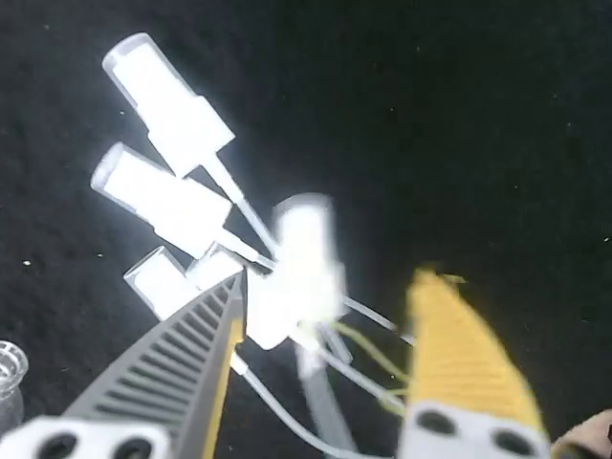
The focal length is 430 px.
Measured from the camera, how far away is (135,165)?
0.165 meters

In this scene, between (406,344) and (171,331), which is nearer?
(171,331)

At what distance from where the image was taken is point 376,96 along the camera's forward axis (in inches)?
6.40

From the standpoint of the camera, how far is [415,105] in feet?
0.537

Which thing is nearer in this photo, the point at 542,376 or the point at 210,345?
the point at 210,345

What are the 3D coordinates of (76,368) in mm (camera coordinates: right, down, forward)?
(-94, 62, 187)

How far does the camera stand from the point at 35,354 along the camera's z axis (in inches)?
7.26

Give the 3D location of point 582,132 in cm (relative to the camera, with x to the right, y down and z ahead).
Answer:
(11.1, -3.5, 16.8)

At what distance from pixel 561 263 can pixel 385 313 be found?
2.96 inches

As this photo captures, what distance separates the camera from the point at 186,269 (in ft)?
0.580

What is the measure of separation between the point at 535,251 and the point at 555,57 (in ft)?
0.245

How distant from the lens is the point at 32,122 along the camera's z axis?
0.530 ft

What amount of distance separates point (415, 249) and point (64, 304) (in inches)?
5.74

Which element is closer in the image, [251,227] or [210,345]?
[210,345]

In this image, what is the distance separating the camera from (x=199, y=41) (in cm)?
15.7

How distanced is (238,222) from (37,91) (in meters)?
0.087

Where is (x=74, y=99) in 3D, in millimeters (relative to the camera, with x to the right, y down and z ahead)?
(-81, -45, 160)

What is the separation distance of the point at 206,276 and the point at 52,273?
0.204 feet

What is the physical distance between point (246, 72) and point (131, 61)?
0.041m

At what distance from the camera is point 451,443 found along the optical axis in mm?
72

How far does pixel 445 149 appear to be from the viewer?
16.8 cm
